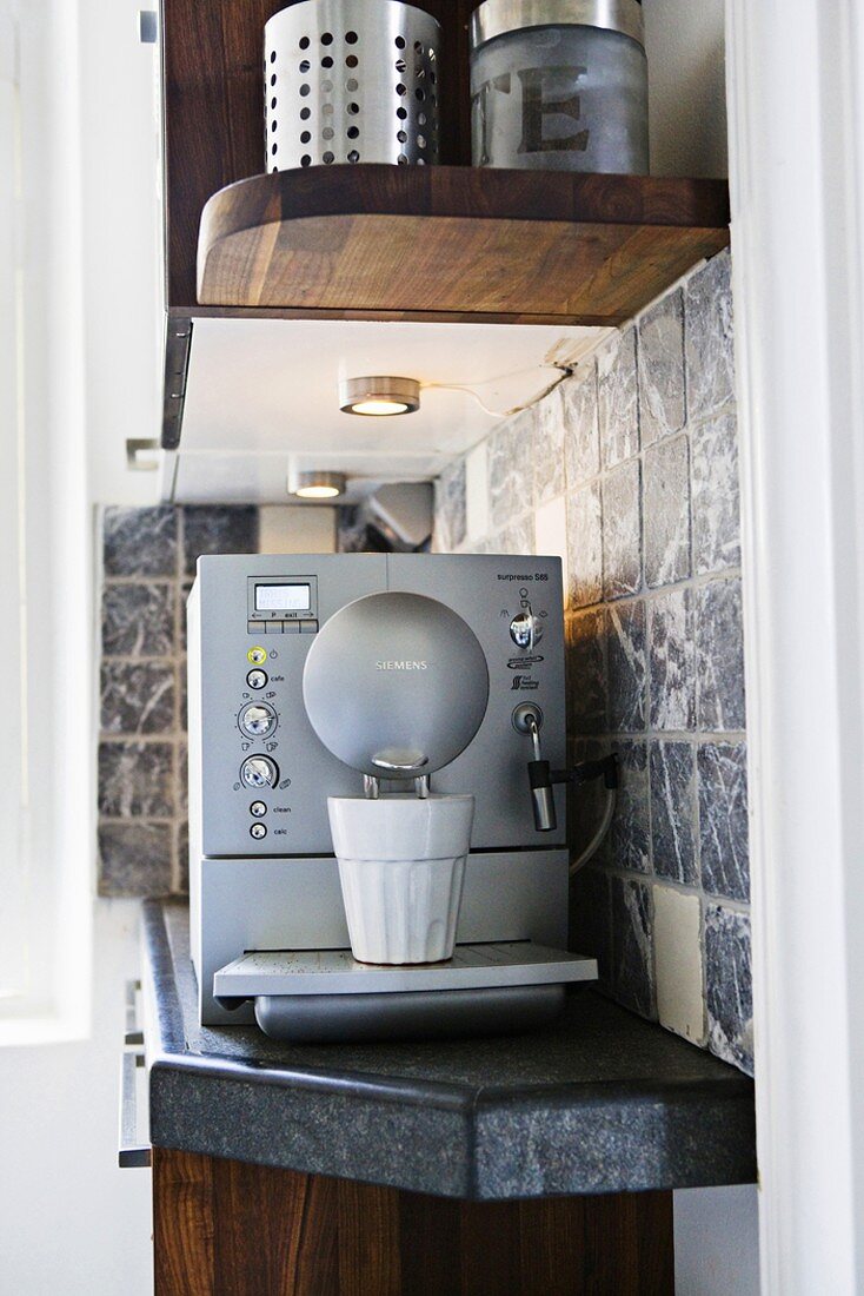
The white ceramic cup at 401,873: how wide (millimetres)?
86 mm
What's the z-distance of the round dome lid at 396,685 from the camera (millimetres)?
1436 mm
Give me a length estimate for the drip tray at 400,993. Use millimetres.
261 mm
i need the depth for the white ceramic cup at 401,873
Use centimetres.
138.0 cm
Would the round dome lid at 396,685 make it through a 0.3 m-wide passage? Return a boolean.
True
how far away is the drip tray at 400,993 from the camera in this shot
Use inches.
54.4 in
